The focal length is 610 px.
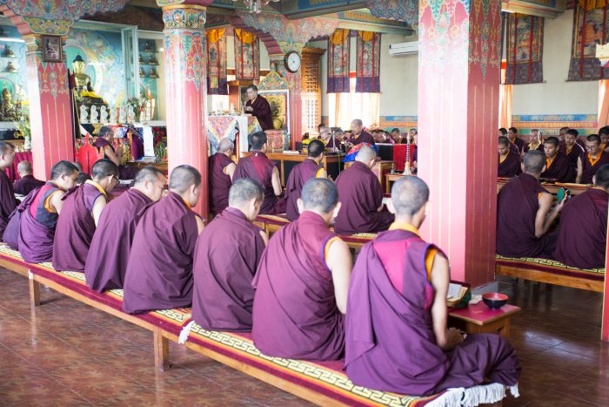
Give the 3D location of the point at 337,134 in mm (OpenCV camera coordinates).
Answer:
(587, -1237, 11016)

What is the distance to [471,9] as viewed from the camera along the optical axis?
4184 mm

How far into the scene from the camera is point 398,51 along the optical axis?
1514 centimetres

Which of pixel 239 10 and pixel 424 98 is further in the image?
pixel 239 10

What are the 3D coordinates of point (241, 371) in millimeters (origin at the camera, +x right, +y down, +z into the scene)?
(-373, 994, 3623)

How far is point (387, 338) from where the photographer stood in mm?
2576

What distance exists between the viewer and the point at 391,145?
916 centimetres

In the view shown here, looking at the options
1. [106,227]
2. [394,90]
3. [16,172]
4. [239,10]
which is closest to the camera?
[106,227]

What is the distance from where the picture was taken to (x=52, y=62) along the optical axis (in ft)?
28.8

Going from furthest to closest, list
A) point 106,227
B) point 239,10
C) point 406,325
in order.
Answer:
point 239,10
point 106,227
point 406,325

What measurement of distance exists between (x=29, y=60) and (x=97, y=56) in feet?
16.3

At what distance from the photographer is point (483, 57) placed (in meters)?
4.36

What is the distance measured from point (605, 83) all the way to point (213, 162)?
28.0 ft

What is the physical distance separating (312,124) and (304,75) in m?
1.42

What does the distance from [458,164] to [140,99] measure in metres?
9.41

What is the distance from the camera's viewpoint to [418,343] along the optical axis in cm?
252

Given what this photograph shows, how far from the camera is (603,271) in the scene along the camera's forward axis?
4.54 m

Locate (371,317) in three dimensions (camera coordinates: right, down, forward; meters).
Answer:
(0.28, 0.48, 2.59)

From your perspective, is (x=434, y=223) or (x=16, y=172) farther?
(x=16, y=172)

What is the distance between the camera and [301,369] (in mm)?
2980

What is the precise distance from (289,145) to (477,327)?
29.4 ft

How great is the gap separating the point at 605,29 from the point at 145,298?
11228mm

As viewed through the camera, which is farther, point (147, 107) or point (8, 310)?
point (147, 107)
